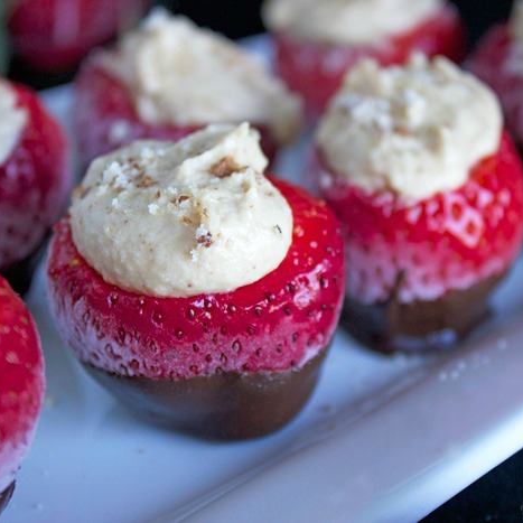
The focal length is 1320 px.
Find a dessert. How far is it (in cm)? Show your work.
Location: (197, 285)
Edge pixels: (119, 150), (280, 426)
Span in pixels = sqrt((280 - 119)^2 + (426 - 150)^2) = 320 px
Physical span ≈ 4.1 cm
Distance from the camera = focal length * physical span / span in pixels = 1320 * 4.1 / 320 = 16.9 cm
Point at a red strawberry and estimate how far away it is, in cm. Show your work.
Location: (209, 333)
Edge pixels: (71, 348), (337, 317)
Span in pixels = sqrt((337 - 71)^2 + (348 - 317)^2) = 268 px
Physical span ≈ 3.5 cm
Distance from the camera = focal length * physical span / span in pixels = 1320 * 3.5 / 268 = 17.2 cm
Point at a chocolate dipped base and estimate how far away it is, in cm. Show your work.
Location: (217, 399)
Edge pixels: (114, 397), (307, 399)
Span in pixels = sqrt((307 - 114)^2 + (399 - 397)^2) = 193 px
Physical span ≈ 2.6 cm
Distance from the camera = focal length * physical span / span in pixels = 1320 * 2.6 / 193 = 17.8 cm
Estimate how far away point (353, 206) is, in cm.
18.9
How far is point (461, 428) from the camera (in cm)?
17.7
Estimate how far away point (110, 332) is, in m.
0.17
